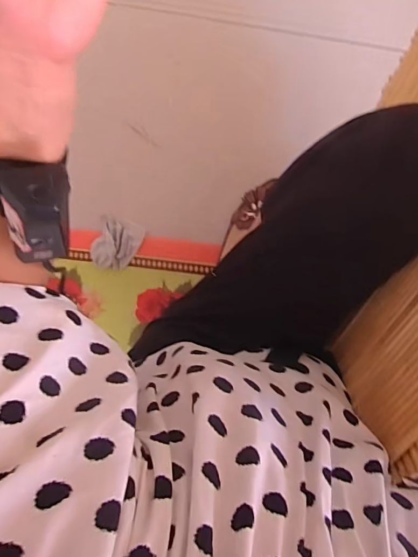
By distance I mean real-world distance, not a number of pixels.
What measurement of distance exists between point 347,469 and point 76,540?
199 mm

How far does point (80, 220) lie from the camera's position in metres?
0.860

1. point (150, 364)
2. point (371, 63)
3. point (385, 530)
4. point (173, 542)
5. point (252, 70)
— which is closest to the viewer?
point (173, 542)

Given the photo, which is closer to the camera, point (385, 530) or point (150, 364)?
point (385, 530)

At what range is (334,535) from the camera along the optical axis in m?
0.240

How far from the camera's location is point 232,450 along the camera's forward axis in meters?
0.265

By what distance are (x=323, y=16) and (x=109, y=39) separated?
1.212 feet

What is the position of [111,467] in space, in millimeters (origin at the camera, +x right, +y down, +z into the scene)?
(-51, 100, 220)

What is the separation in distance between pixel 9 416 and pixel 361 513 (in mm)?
222

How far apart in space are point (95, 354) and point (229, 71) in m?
0.647

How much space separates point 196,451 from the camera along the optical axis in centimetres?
25.4

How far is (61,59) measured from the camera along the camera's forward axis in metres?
0.205

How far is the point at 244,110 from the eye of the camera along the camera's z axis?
31.84 inches

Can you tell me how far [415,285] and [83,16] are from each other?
0.378 m

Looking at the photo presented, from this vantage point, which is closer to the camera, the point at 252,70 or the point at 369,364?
the point at 369,364

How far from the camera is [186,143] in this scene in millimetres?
842

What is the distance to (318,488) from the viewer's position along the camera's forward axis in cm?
25.8

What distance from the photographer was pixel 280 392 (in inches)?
14.09

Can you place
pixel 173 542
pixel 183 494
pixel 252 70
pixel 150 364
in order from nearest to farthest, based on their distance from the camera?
1. pixel 173 542
2. pixel 183 494
3. pixel 150 364
4. pixel 252 70

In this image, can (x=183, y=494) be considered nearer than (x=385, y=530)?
Yes

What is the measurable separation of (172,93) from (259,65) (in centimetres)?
16.8

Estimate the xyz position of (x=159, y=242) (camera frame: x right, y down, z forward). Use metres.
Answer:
(-0.101, -0.075, 0.859)

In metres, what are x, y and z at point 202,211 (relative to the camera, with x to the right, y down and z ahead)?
(-0.015, -0.145, 0.911)
